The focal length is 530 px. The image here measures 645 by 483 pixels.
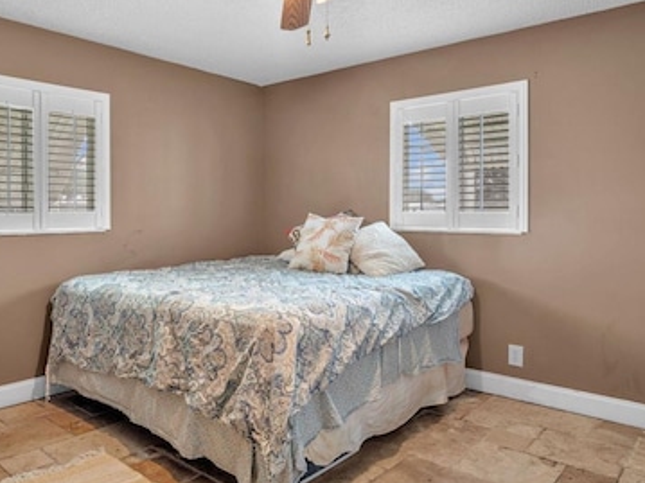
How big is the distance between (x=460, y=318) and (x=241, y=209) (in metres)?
2.07

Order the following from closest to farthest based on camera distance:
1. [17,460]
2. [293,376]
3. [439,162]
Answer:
[293,376] < [17,460] < [439,162]

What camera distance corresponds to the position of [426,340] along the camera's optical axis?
10.2 feet

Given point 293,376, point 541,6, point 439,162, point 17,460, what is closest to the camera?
point 293,376

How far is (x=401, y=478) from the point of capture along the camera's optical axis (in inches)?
97.5

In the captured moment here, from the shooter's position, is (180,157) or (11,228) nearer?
(11,228)

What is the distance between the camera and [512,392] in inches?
140

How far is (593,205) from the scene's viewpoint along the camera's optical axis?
3219 mm

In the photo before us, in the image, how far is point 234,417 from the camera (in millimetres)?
2106

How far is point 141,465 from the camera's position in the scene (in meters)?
2.49

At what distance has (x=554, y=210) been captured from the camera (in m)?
3.35

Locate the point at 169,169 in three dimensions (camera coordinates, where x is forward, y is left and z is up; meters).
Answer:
(3.97, 1.18, 0.55)

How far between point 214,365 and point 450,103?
2.43 metres

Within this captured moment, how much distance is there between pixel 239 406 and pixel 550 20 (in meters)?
2.84

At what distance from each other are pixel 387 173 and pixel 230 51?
1437 mm

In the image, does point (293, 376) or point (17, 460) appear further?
point (17, 460)

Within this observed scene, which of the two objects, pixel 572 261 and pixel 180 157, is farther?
pixel 180 157

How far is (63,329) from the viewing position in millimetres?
3105

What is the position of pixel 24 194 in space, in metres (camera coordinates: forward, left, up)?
(3.11, 1.83, 0.29)

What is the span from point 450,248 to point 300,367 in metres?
1.93

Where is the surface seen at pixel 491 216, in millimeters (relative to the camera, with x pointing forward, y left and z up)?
(3567, -1074, 172)

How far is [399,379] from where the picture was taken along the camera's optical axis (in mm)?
2861

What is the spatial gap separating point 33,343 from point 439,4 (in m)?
3.13
